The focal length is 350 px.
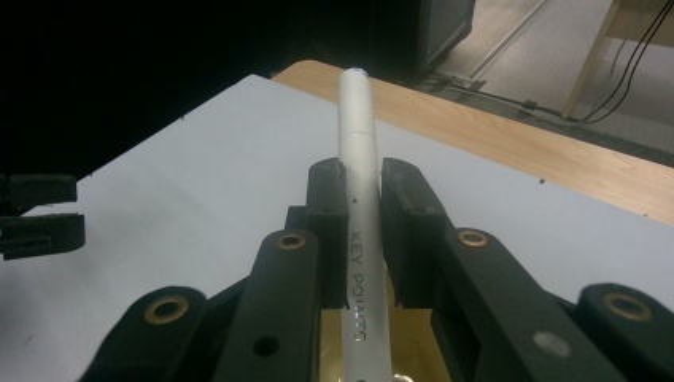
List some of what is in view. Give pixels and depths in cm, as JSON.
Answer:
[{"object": "white marker pen", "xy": [361, 159], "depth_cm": 10.5}]

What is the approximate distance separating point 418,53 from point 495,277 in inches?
65.06

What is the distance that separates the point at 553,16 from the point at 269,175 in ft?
8.416

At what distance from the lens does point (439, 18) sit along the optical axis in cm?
159.0

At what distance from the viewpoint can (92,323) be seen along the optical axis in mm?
266

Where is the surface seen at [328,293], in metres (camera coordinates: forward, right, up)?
(0.081, -0.002, -0.024)

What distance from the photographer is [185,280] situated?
285 millimetres

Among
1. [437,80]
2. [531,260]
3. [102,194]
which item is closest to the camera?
[531,260]

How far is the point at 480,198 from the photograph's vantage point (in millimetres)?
309

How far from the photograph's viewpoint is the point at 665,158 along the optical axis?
1.225 metres

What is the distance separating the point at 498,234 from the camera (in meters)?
0.281

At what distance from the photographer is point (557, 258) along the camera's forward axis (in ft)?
0.859

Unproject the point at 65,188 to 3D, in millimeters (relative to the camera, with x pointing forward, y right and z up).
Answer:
(283, -223, 2)

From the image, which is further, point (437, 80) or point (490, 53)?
point (490, 53)

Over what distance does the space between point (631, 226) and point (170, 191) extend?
41.9 centimetres

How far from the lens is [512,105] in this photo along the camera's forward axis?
156.3cm

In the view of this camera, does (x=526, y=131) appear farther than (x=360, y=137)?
Yes

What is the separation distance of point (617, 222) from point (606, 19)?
133.3cm
